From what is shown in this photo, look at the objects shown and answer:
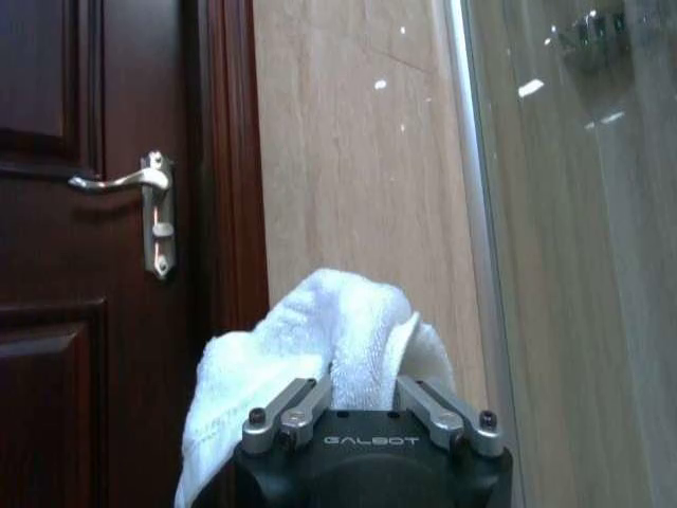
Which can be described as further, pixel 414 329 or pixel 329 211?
pixel 329 211

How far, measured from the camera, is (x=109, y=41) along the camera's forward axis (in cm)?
50.3

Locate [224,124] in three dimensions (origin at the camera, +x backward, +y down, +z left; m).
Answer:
(-0.477, -0.136, 0.165)

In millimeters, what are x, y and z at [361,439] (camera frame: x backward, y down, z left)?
(-126, 51, -7)

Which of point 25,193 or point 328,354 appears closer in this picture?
point 328,354

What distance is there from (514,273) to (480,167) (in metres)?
0.19

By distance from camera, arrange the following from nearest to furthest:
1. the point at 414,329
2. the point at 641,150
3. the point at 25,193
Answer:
1. the point at 414,329
2. the point at 25,193
3. the point at 641,150

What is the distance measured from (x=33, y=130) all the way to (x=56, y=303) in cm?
17.1

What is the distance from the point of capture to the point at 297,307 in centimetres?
20.1

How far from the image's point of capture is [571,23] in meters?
0.65

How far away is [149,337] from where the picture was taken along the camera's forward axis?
0.48 m

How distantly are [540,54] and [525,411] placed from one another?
543mm

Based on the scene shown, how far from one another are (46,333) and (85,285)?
0.192 ft

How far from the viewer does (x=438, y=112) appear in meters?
0.76

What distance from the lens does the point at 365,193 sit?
610mm

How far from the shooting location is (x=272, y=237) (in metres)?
0.50

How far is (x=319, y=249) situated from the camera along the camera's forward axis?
544mm

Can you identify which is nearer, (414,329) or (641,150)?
(414,329)

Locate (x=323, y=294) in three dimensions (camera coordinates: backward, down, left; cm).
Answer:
(-19.7, 1.7, 1.2)

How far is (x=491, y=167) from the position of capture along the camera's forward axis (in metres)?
0.77

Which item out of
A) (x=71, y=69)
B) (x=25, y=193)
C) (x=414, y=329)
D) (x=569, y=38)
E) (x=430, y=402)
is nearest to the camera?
(x=430, y=402)

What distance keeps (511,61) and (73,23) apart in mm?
793

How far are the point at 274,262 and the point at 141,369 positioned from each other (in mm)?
211
